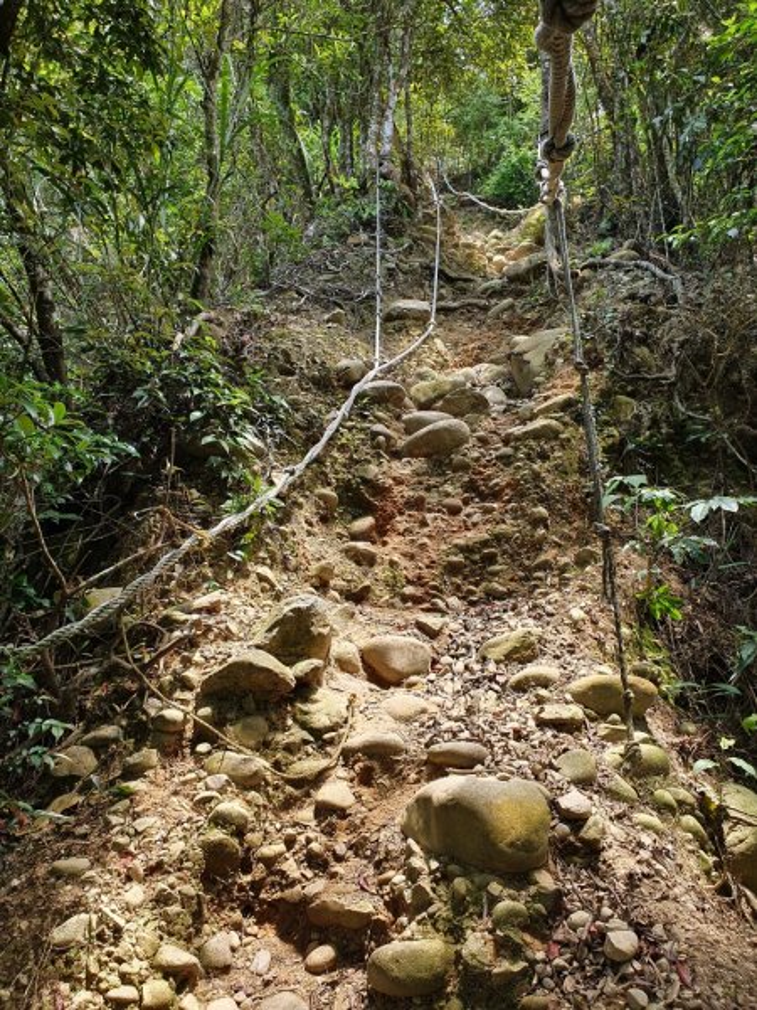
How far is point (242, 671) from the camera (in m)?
2.018
